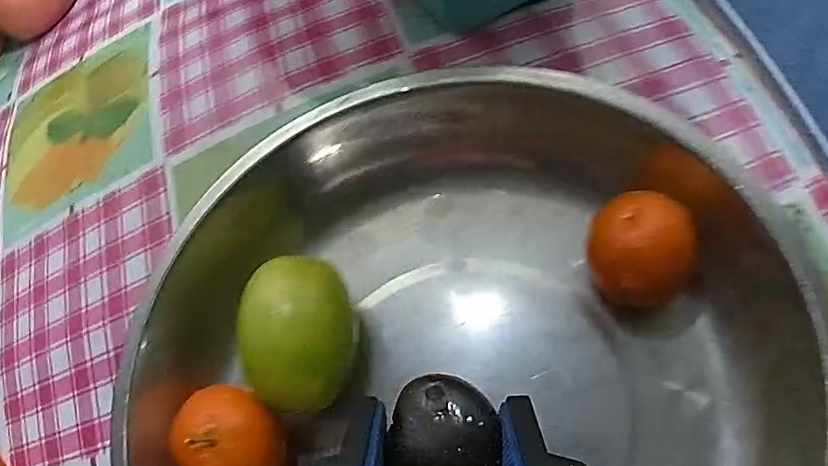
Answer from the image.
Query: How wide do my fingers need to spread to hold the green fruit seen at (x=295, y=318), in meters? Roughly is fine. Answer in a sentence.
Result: From the image, the width of the green fruit seen at (x=295, y=318) is estimated at 0.04 m.
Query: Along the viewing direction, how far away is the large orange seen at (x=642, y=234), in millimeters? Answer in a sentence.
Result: The camera is separated from the large orange seen at (x=642, y=234) by 164 mm.
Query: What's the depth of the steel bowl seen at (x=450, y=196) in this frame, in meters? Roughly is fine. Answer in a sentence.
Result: The estimated depth of the steel bowl seen at (x=450, y=196) from the camera is 0.21 m.
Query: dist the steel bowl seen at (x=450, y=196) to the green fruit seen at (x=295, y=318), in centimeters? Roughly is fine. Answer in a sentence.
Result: From the steel bowl seen at (x=450, y=196) to the green fruit seen at (x=295, y=318) it is 8 cm.
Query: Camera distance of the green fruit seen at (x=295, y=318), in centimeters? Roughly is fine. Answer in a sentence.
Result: The distance from the camera to the green fruit seen at (x=295, y=318) is 17 cm.
